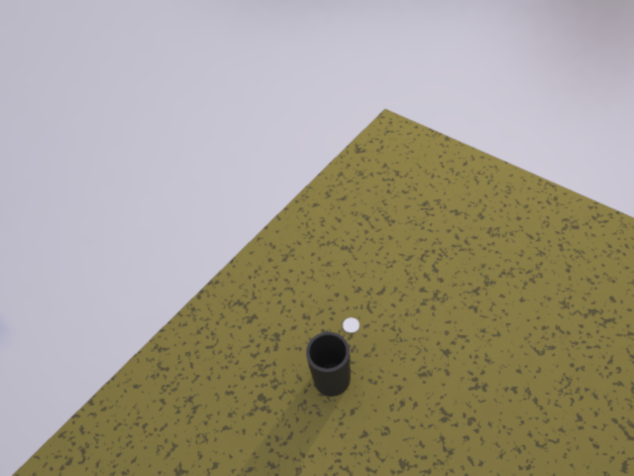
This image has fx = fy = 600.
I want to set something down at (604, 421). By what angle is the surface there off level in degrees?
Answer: Approximately 0°.
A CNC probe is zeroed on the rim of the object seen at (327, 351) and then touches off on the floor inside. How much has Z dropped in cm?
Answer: Approximately 6.9 centimeters.
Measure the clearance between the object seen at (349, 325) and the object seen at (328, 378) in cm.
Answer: Approximately 4.2 centimeters.
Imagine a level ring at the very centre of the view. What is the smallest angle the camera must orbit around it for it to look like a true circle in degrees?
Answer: Approximately 38°.
